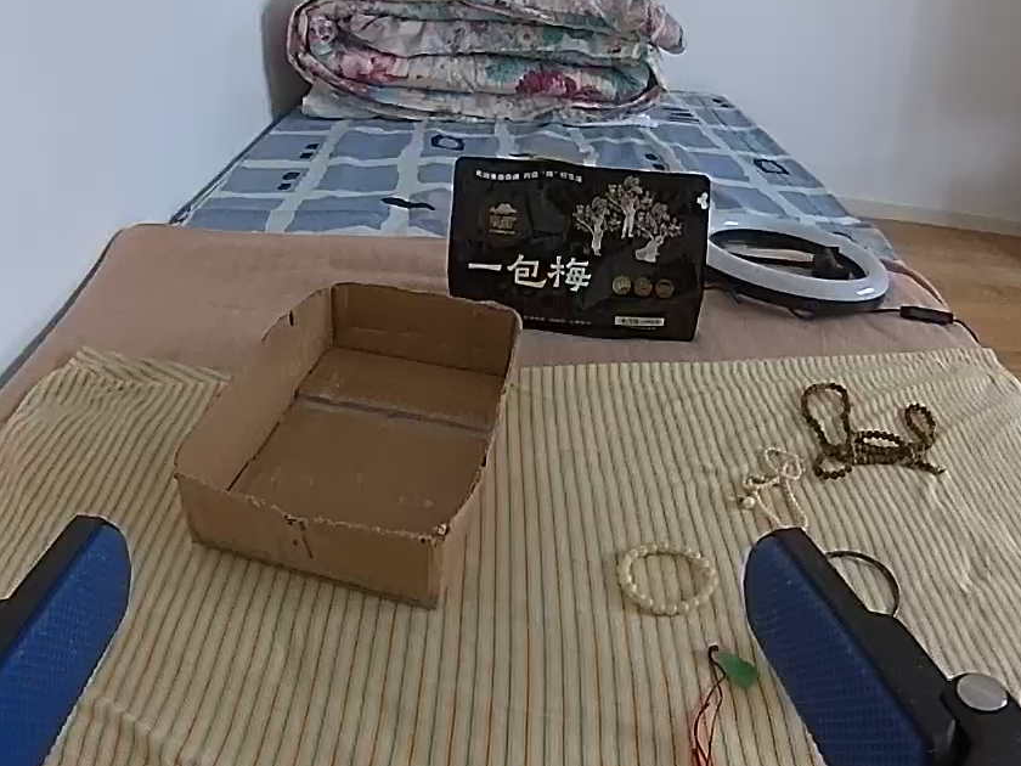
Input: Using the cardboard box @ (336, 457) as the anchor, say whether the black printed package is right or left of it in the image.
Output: right
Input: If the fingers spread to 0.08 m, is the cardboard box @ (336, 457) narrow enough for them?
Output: no
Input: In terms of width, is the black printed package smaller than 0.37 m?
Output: yes
